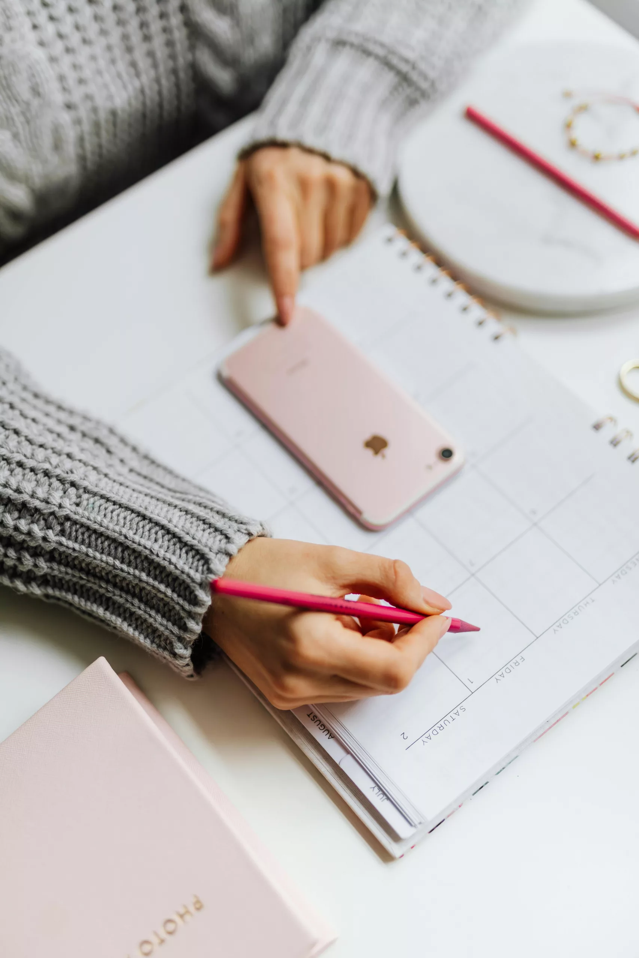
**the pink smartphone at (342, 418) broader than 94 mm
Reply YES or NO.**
NO

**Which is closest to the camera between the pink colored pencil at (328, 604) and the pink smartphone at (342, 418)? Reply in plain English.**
Measured from the camera, the closer of the pink colored pencil at (328, 604) and the pink smartphone at (342, 418) is the pink colored pencil.

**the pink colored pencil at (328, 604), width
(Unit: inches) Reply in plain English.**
The span of the pink colored pencil at (328, 604) from edge to edge is 0.3 in.

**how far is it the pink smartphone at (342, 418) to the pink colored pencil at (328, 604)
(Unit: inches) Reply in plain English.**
The pink smartphone at (342, 418) and the pink colored pencil at (328, 604) are 4.9 in apart.

